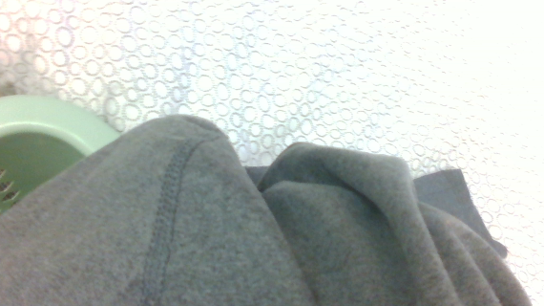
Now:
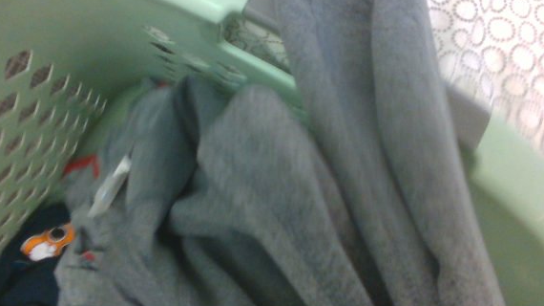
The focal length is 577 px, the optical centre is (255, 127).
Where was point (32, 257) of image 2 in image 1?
out of view
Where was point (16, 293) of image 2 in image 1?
out of view
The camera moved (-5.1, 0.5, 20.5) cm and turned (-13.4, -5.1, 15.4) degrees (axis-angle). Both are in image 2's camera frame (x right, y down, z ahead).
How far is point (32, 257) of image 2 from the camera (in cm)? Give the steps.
In image 1: out of view, so can't triangulate
Depth ≈ 66.8 cm
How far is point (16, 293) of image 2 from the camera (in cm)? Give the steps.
In image 1: out of view, so can't triangulate
Depth ≈ 65.3 cm
